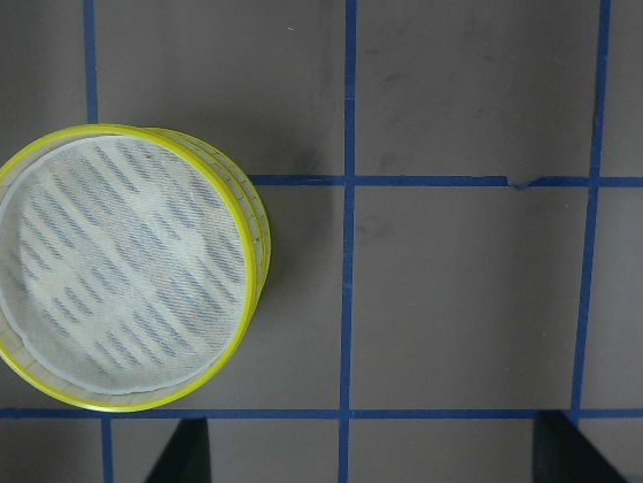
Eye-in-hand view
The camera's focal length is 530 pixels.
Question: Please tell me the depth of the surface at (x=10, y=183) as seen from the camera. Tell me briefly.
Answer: Measured from the camera, the surface at (x=10, y=183) is 0.41 metres away.

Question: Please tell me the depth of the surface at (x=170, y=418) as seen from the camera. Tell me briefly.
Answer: Measured from the camera, the surface at (x=170, y=418) is 0.55 metres away.

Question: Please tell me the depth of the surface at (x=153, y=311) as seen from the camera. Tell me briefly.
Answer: Measured from the camera, the surface at (x=153, y=311) is 0.45 metres away.

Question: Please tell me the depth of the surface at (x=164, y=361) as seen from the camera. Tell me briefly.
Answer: Measured from the camera, the surface at (x=164, y=361) is 0.45 metres away.

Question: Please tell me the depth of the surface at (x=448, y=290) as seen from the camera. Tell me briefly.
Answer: Measured from the camera, the surface at (x=448, y=290) is 0.53 metres away.

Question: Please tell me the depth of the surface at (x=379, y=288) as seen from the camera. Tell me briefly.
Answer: Measured from the camera, the surface at (x=379, y=288) is 0.53 metres away.

